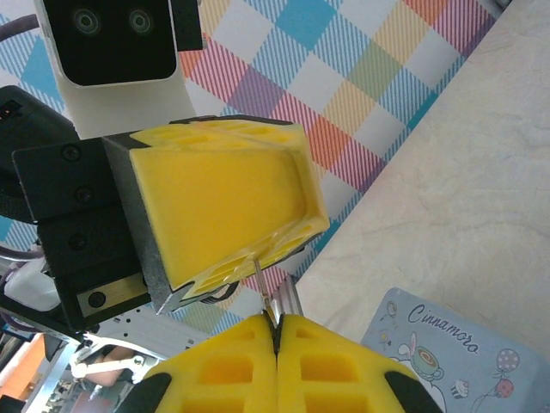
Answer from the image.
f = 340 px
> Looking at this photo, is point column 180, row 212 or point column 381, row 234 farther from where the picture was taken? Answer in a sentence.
That's point column 381, row 234.
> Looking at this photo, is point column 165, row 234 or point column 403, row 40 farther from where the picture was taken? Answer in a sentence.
That's point column 403, row 40.
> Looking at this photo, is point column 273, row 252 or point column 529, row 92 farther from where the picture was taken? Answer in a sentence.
That's point column 529, row 92.
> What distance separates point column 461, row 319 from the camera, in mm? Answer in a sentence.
It's roughly 294 mm from the lens.
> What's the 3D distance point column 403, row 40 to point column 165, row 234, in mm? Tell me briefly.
Close to 746 mm.
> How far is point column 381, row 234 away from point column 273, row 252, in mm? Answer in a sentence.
My estimate is 531 mm.
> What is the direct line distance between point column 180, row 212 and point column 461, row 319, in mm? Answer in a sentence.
It comes to 302 mm.
